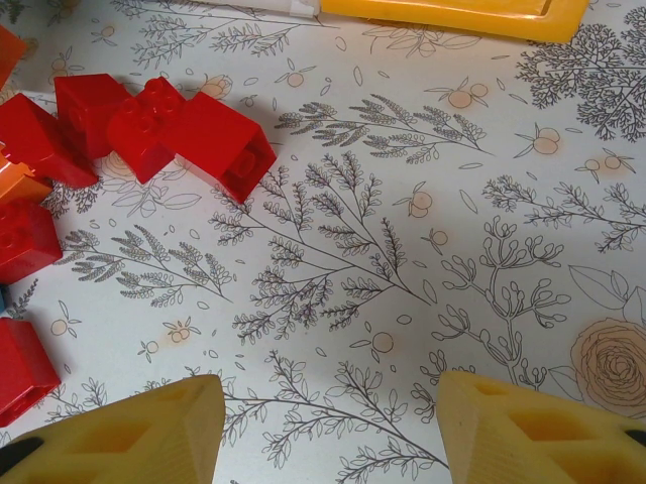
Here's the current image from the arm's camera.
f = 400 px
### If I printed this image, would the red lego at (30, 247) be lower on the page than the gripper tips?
No.

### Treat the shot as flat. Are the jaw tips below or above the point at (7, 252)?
Below.

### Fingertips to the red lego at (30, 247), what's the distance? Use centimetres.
About 17.7 centimetres.

